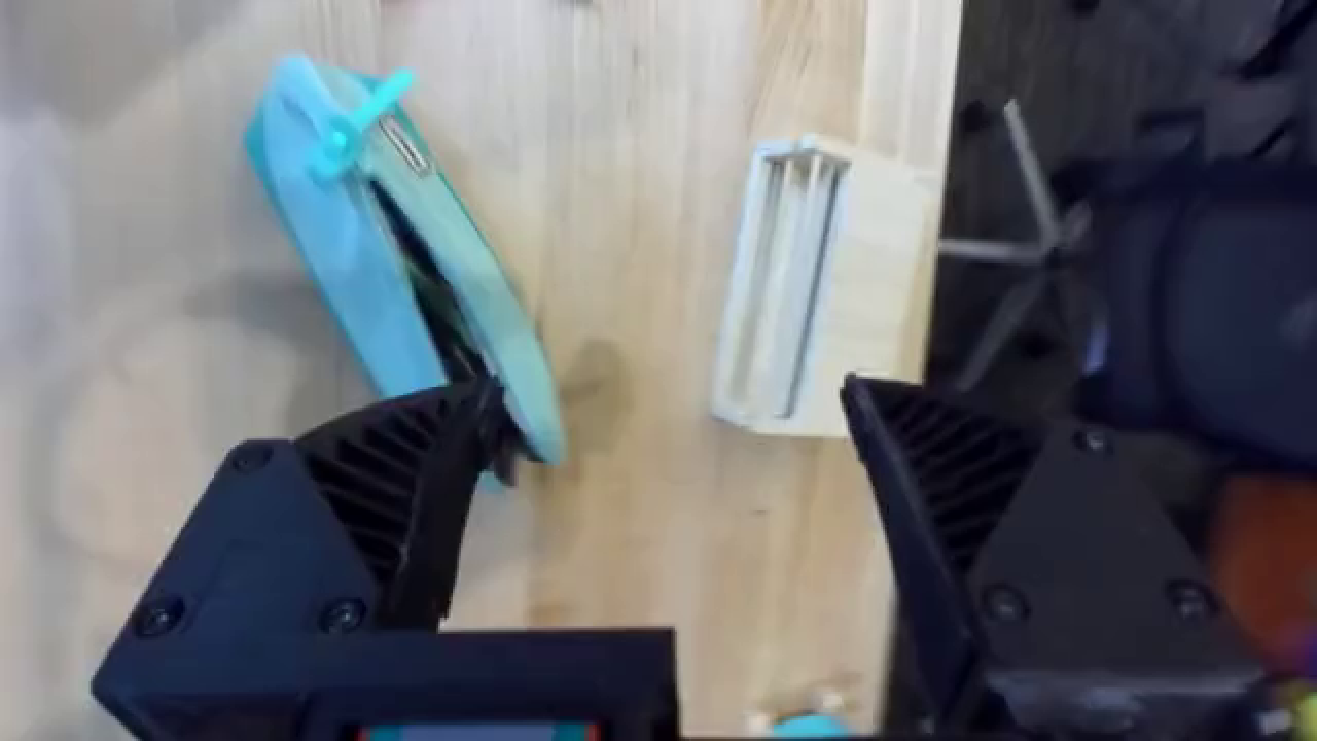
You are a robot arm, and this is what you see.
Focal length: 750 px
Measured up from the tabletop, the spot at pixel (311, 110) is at 0.073 meters.
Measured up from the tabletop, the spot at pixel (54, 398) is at 0.000 meters.
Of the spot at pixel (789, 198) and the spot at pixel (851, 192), the spot at pixel (789, 198) is lower.
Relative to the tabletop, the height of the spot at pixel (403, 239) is 0.074 meters.
